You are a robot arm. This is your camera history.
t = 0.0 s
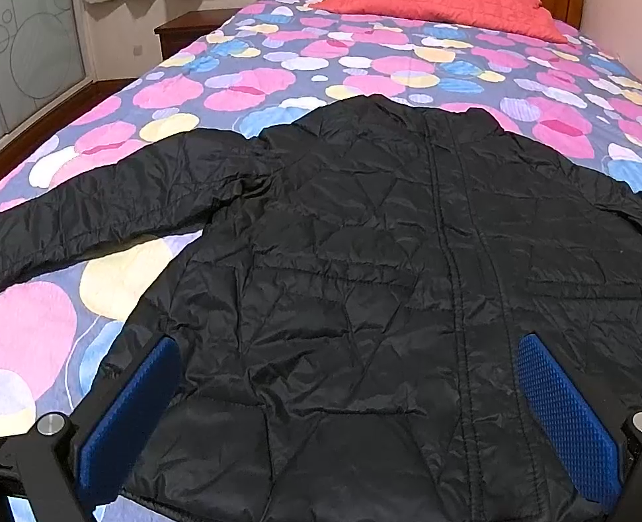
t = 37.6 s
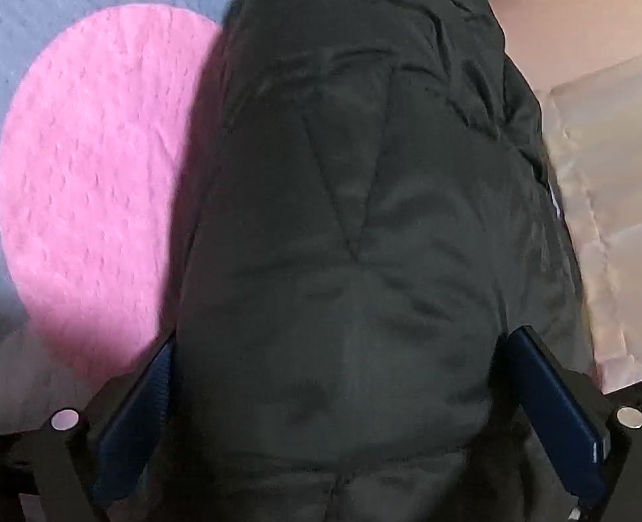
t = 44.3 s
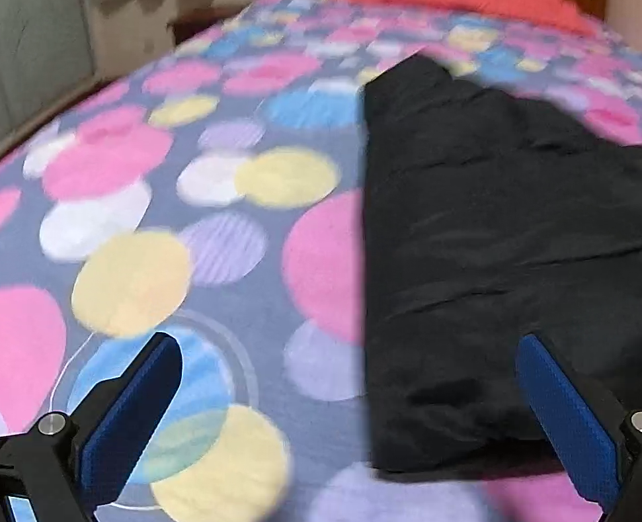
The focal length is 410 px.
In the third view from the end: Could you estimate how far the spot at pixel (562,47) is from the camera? 105.9cm
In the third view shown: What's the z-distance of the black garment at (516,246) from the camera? 18.1cm
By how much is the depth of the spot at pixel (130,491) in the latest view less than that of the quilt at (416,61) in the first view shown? 65.7cm
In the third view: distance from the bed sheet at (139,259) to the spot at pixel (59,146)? 29.9cm
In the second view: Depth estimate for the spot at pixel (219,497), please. 8.1cm
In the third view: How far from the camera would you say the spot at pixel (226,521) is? 17.1cm
